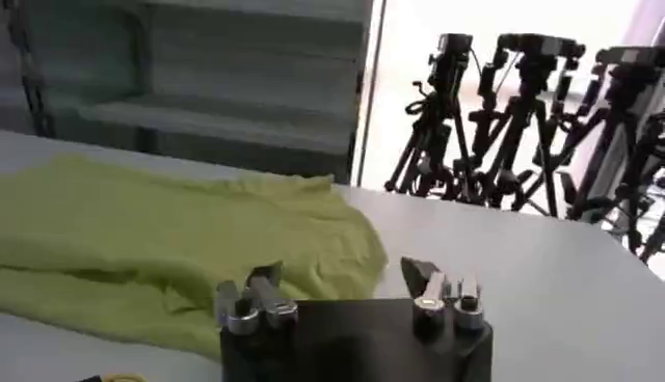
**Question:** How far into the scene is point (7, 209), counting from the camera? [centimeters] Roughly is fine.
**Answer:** about 39 centimetres

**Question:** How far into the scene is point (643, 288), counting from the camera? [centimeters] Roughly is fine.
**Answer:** about 38 centimetres

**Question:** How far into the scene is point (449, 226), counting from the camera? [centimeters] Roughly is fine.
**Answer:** about 46 centimetres

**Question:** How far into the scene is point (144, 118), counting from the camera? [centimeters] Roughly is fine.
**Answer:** about 110 centimetres

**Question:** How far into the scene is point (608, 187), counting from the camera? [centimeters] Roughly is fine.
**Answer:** about 110 centimetres

